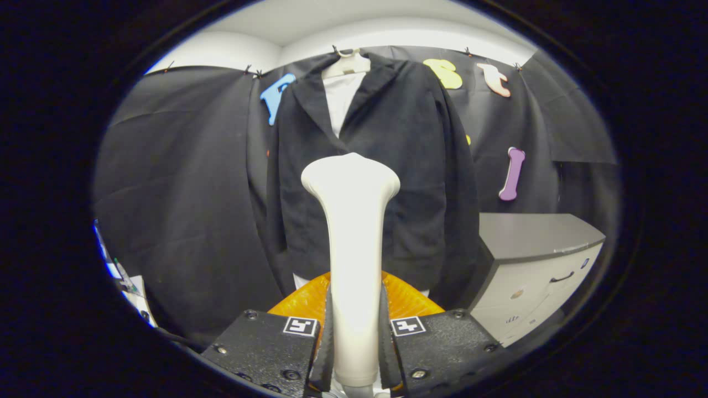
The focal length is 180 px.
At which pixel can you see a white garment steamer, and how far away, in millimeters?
[352, 232], 120 millimeters

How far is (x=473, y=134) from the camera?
0.619 metres

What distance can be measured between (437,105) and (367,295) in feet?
1.211

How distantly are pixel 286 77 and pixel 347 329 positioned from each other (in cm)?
119.4

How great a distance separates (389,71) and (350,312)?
0.426 metres

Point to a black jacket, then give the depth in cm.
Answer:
(398, 165), 28.4 cm

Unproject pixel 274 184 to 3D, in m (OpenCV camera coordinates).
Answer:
(-0.185, -0.041, 0.355)

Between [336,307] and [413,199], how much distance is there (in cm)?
23.4

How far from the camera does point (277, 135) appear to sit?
13.49 inches

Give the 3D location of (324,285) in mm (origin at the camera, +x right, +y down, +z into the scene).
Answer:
(-25, 69, 113)

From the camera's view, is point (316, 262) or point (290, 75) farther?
point (290, 75)

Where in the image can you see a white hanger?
(348, 63)

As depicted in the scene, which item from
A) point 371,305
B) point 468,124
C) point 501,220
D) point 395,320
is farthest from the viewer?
point 468,124

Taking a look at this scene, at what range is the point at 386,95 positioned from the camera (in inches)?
10.88

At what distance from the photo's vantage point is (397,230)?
29.4cm

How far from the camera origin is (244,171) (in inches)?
28.43

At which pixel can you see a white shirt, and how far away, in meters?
(340, 100), 0.312 meters

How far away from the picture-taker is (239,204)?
0.681 m

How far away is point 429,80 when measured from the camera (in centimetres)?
27.0

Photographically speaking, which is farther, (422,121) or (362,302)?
(422,121)

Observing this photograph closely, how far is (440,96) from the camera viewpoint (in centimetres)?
27.5
